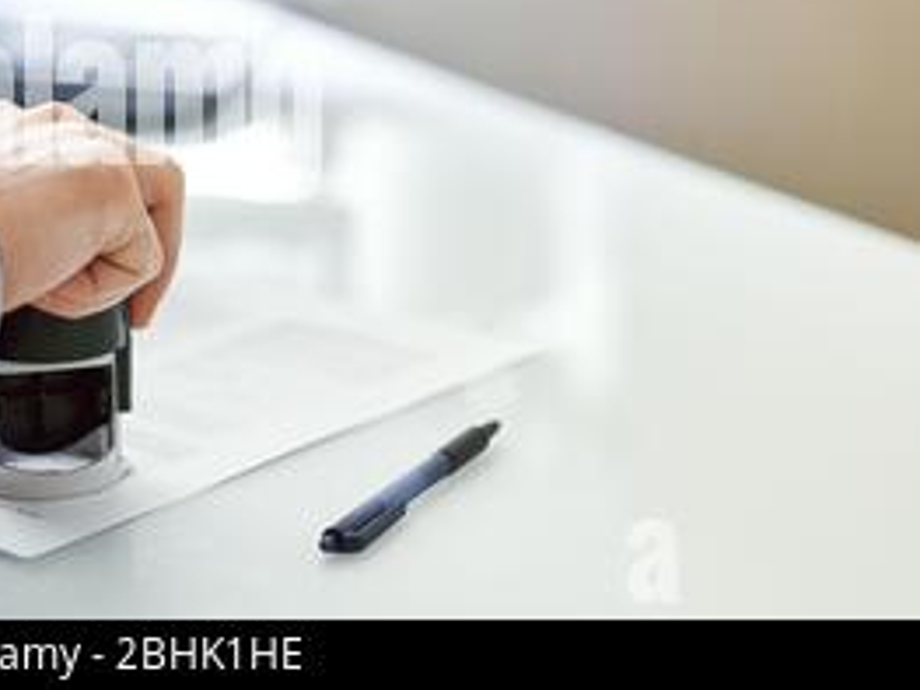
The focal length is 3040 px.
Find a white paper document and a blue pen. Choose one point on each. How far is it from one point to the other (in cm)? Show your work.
White paper document: at (201, 418), depth ≈ 113.1 cm
Blue pen: at (407, 495), depth ≈ 104.2 cm
Difference across the image ≈ 7.1 cm
Depth difference = 113.1 − 104.2 = 8.9 cm
Total distance = √(difference across the image² + depth difference²) = √(7.1² + 8.9²) = 11.4 cm
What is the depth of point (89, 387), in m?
1.077
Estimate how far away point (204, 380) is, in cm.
118.1
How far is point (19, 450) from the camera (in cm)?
106.6
